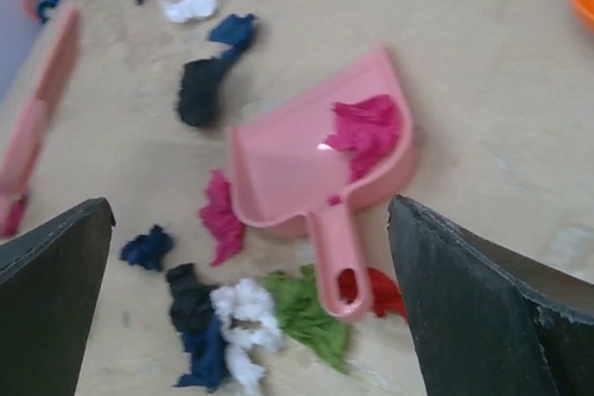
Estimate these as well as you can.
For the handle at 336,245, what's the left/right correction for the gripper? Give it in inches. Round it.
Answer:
2in right
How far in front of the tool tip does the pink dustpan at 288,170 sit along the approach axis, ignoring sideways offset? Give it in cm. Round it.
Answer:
18cm
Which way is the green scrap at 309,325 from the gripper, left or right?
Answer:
Right
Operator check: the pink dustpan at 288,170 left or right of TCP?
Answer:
Right
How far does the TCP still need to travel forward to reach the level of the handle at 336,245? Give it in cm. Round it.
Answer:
9cm
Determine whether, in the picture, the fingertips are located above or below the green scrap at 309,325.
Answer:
Above
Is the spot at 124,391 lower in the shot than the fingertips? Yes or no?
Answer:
Yes
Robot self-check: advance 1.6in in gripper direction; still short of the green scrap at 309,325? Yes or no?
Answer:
Yes
